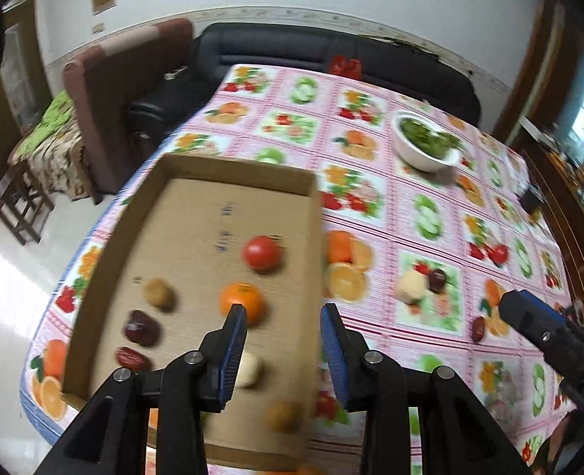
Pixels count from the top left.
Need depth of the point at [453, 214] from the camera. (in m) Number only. 0.337
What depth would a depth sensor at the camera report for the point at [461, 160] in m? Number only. 0.436
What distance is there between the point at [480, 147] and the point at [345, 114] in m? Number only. 0.372
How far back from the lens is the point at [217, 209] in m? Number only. 0.278
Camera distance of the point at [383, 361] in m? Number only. 0.072
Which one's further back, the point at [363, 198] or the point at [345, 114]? point at [345, 114]
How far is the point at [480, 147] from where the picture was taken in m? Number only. 0.458
